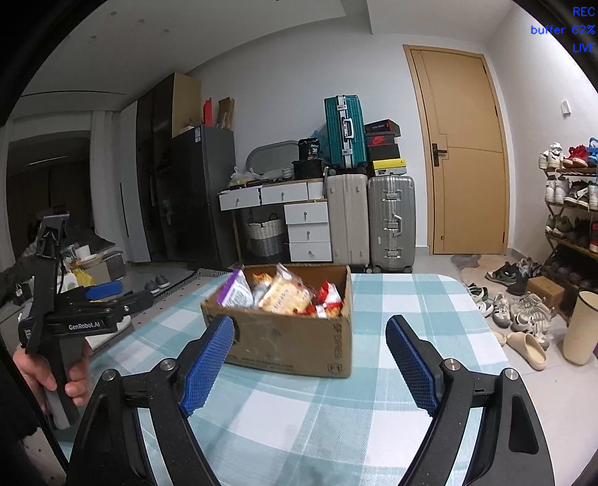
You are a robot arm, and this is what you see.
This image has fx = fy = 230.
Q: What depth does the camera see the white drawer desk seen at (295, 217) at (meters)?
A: 2.0 meters.
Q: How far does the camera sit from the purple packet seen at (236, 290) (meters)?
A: Its depth is about 0.3 meters.
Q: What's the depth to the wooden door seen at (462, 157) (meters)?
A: Its depth is about 1.8 meters.
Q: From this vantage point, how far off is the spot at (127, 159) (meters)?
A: About 2.3 meters from the camera.
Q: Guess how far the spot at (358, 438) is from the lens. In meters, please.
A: Close to 0.2 meters.
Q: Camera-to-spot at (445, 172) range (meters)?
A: Close to 2.0 meters.
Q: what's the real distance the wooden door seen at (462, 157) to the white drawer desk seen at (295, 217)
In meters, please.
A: Around 1.9 meters, point to point.
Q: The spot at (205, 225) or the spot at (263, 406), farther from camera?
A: The spot at (205, 225) sits farther back.
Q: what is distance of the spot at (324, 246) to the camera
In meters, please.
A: That's 2.0 meters.
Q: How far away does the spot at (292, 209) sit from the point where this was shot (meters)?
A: Close to 2.0 meters.
